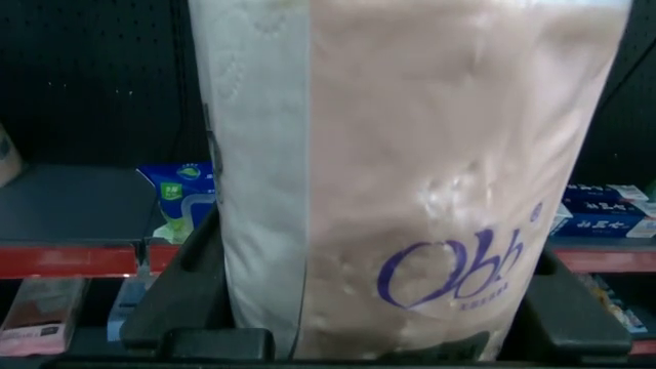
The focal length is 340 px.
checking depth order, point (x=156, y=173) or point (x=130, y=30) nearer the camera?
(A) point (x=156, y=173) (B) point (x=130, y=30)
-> (A) point (x=156, y=173)
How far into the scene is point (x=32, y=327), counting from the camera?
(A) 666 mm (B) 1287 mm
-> (A) 666 mm
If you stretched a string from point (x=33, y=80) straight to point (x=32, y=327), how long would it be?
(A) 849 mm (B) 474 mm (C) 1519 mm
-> (B) 474 mm
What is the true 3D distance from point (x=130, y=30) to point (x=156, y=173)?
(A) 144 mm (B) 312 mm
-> (B) 312 mm
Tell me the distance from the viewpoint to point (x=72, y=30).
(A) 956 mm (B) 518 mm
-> (B) 518 mm
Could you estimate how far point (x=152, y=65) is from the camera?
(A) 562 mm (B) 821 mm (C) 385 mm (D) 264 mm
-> (A) 562 mm
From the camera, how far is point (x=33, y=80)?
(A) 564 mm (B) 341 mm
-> (A) 564 mm
